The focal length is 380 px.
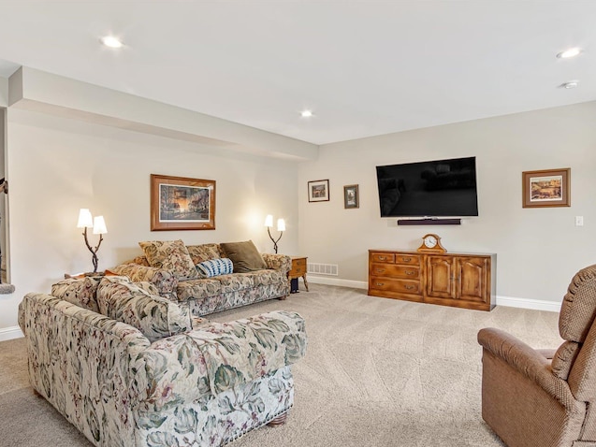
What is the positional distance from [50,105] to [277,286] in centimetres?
344

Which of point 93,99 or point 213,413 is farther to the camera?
point 93,99

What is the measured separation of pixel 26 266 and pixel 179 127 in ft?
7.43

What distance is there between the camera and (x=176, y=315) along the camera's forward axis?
1.77 m

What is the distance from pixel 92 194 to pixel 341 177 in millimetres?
3983

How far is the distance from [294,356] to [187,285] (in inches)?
104

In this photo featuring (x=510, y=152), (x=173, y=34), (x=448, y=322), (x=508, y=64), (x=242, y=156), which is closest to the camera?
(x=173, y=34)

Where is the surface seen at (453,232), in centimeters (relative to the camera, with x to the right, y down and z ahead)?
(228, 13, 551)

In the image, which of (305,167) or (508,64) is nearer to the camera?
(508,64)

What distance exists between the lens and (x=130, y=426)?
5.26 feet

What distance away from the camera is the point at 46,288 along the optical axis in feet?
13.4

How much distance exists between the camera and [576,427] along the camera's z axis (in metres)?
1.47

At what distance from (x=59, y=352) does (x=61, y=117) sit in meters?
3.03

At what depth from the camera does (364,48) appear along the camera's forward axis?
305cm

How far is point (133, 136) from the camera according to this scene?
4802 mm

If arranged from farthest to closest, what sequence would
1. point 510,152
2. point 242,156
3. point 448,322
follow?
point 242,156
point 510,152
point 448,322

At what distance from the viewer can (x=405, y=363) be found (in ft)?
10.1

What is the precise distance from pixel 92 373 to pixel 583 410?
7.05 ft

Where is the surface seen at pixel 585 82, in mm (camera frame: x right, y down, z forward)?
(2964, -1453, 3876)

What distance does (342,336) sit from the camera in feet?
12.5

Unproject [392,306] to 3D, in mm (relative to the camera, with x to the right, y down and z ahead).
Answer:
(1286, 1126, 5107)

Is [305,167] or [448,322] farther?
[305,167]

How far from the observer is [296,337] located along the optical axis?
2047 mm
